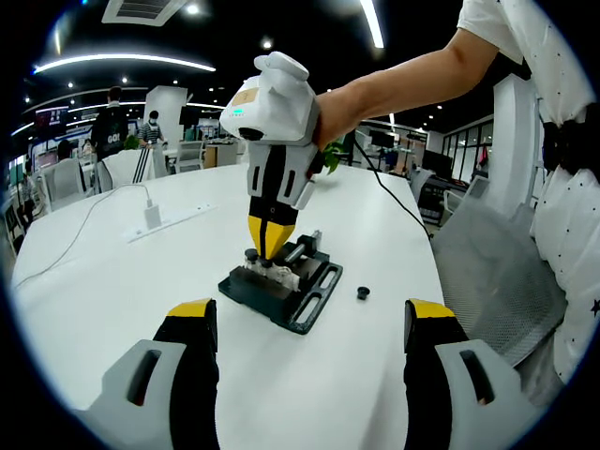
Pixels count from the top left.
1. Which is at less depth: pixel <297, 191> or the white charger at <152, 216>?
pixel <297, 191>
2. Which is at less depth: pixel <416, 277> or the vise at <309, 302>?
the vise at <309, 302>
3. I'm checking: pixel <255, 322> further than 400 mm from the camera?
no
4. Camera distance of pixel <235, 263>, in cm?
~30.6 cm
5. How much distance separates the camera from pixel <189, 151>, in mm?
~2629 mm
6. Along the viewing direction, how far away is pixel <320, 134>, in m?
~0.182 m
